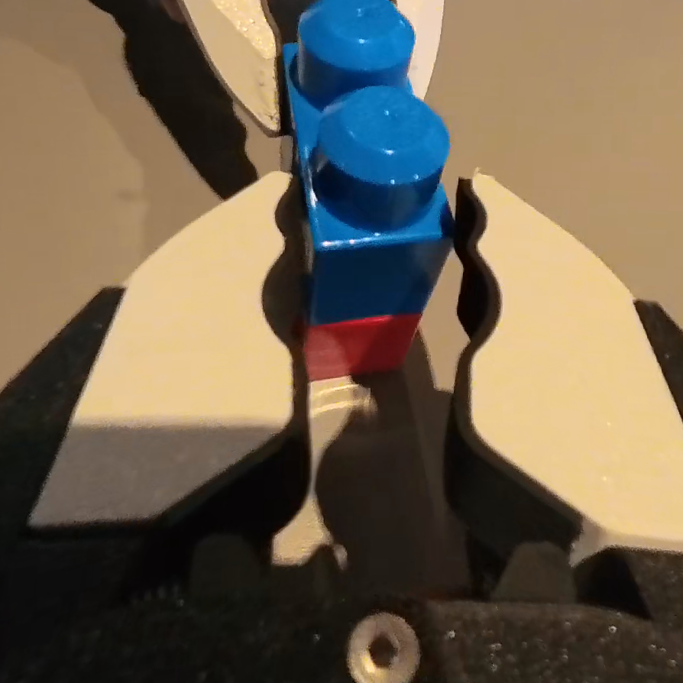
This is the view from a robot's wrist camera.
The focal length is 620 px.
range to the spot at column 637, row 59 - 26.6 cm
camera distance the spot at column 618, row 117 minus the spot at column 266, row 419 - 17.5 cm
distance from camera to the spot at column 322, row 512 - 18.0 cm
